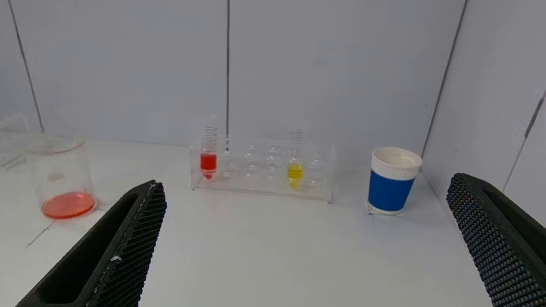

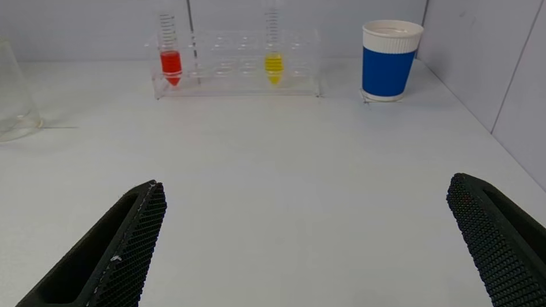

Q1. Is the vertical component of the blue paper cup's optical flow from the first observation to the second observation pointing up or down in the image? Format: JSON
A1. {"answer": "up"}

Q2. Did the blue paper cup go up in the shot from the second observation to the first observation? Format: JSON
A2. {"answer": "no"}

